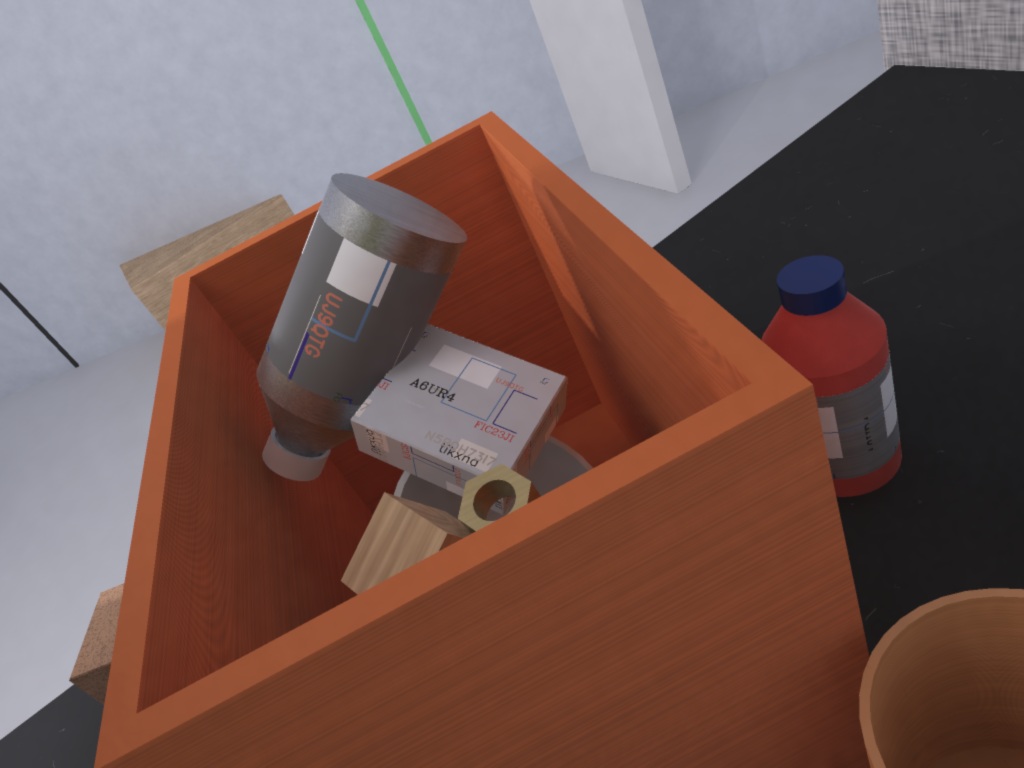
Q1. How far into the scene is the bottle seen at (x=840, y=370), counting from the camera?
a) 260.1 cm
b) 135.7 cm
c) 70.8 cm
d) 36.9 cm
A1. d)

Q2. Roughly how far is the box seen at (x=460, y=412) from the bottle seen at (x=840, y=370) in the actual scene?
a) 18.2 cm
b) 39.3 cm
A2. a)

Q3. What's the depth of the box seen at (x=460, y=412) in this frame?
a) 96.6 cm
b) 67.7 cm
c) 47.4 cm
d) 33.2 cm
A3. d)

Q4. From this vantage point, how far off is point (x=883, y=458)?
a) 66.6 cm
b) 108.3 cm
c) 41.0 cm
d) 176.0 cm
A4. c)

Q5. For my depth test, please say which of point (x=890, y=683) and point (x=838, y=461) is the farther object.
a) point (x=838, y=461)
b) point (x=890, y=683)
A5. a)

